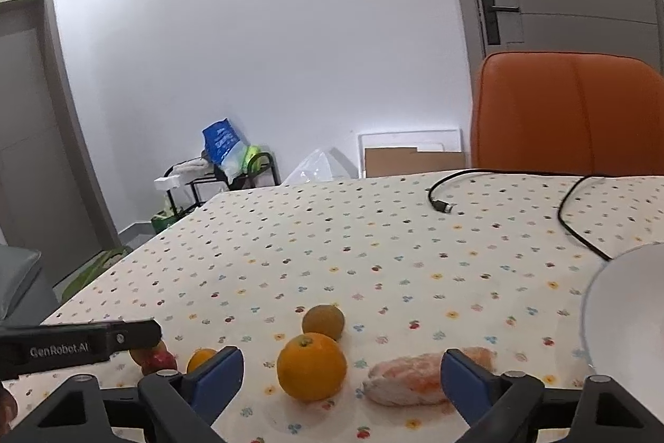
Moving the white plate at (630, 302) over to the orange at (310, 363) requires a horizontal shift in the frame to the left.
Horizontal move in the image needed to bring the brown fruit at (325, 321) to the white plate at (630, 302): right.
